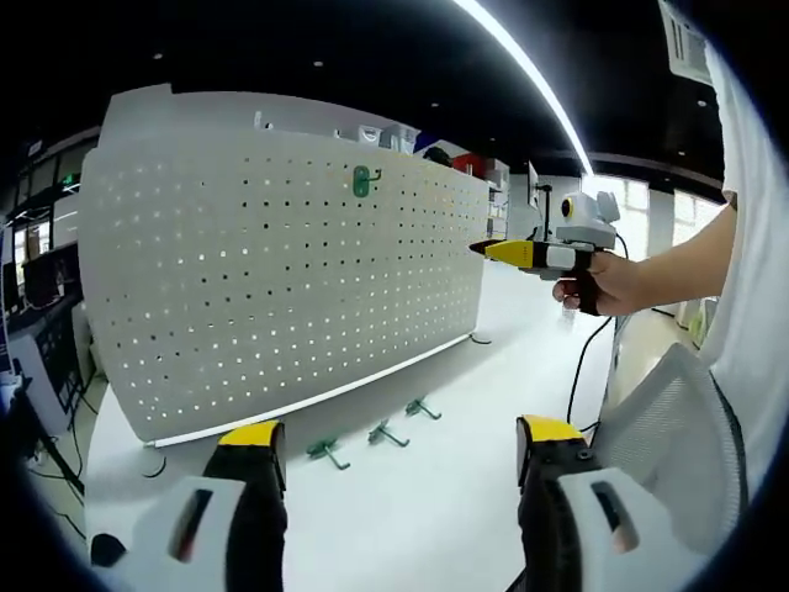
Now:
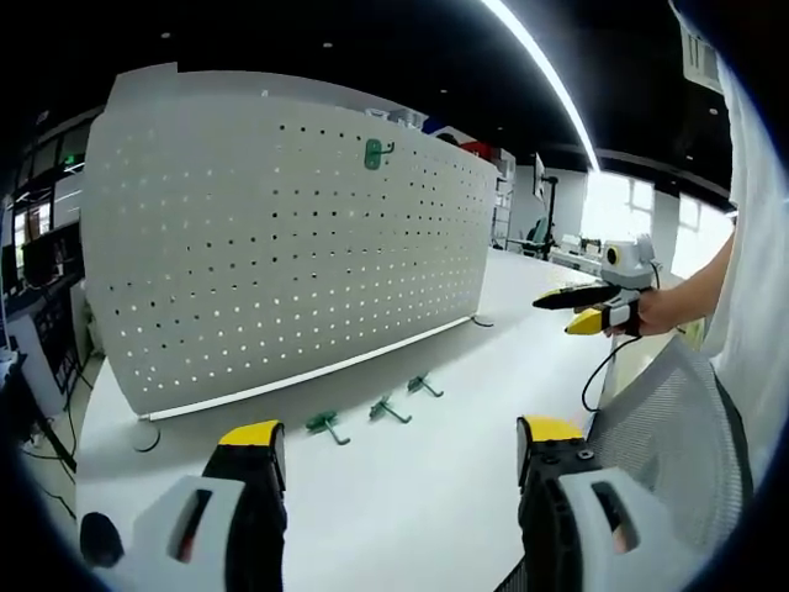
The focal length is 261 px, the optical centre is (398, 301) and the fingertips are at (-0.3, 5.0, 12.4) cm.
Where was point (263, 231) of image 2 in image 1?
[256, 264]
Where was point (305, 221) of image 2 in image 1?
[297, 253]
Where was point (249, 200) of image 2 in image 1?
[242, 235]
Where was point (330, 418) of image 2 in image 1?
[330, 444]
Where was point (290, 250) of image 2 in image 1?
[284, 283]
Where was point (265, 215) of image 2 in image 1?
[258, 249]
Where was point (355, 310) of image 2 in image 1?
[351, 336]
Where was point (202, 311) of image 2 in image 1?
[202, 344]
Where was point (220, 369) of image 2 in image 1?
[221, 398]
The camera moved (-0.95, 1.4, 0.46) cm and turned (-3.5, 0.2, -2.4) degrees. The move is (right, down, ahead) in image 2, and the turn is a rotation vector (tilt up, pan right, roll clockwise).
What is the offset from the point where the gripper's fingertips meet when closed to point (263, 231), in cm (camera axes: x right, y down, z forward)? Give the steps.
Same point in image 1: (256, 264)
Lens distortion: too large to triangulate
Estimated depth ≈ 25.4 cm
Right of the camera ≈ -15.0 cm
Down from the camera ≈ -7.8 cm
Offset = (right, down, depth) - fingertips = (-15.0, -7.8, 25.4) - (-0.3, 5.0, 12.4) = (-14.7, -12.8, 13.0) cm
Would the fingertips close on that exact spot? no
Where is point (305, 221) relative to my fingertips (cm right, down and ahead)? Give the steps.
Same point in image 1: (297, 253)
Lens distortion: too large to triangulate
Estimated depth ≈ 28.5 cm
Right of the camera ≈ -11.1 cm
Down from the camera ≈ -9.5 cm
Offset = (right, down, depth) - fingertips = (-11.1, -9.5, 28.5) - (-0.3, 5.0, 12.4) = (-10.8, -14.5, 16.1) cm
Would the fingertips close on that exact spot? no
